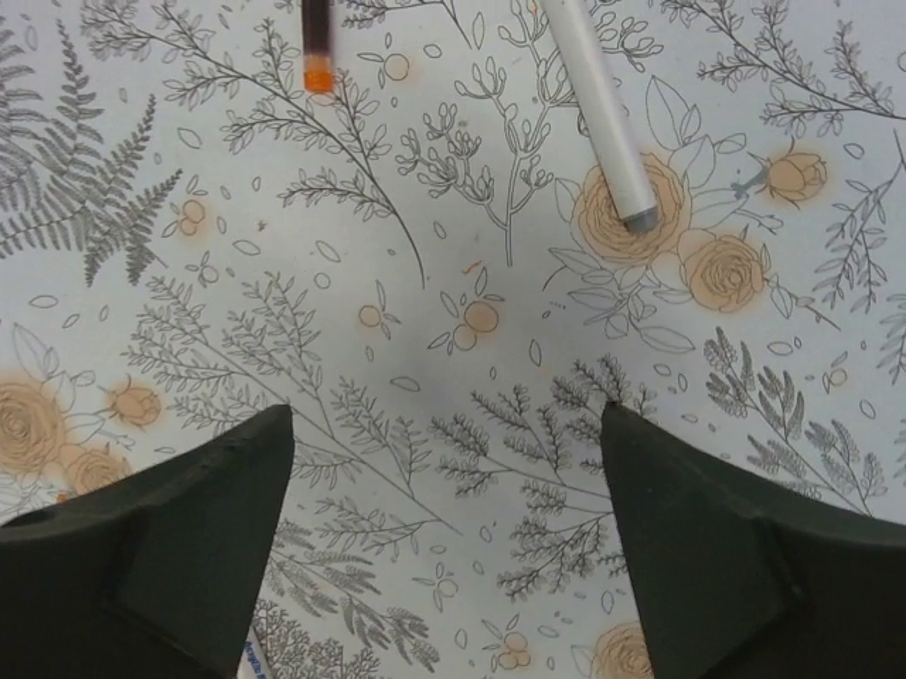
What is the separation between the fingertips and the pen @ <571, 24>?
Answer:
13.8 cm
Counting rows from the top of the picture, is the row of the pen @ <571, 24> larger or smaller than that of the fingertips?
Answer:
smaller
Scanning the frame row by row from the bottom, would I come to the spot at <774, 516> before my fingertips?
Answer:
yes
